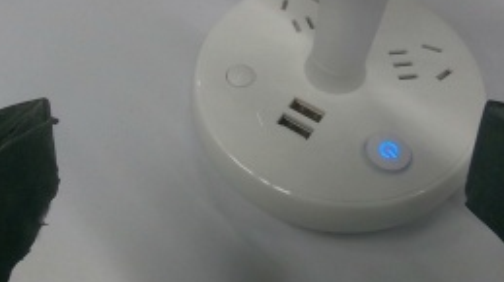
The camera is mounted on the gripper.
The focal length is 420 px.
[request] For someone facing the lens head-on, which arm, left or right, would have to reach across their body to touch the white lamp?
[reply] Right
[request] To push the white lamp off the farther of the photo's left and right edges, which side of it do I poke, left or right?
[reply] Right
